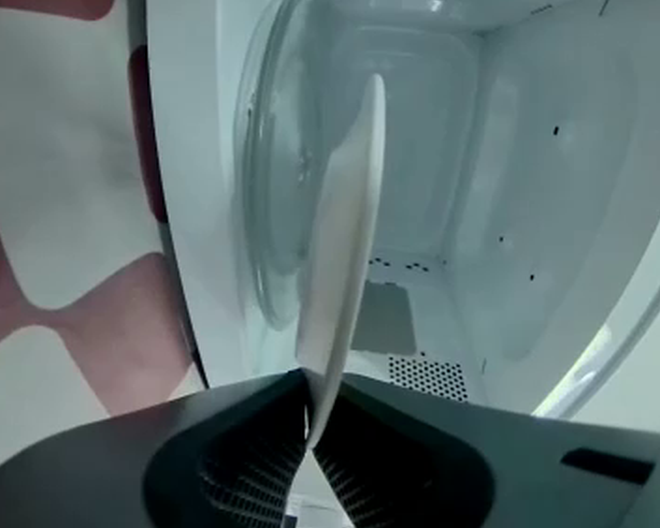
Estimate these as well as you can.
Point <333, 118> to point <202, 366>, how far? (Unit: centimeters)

about 25.6 centimeters

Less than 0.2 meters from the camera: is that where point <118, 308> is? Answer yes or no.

yes

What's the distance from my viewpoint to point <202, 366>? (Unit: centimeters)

about 16.6 centimeters

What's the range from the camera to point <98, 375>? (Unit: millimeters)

about 89 millimeters

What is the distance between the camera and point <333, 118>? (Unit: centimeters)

about 27.2 centimeters

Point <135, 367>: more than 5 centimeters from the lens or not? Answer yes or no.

yes

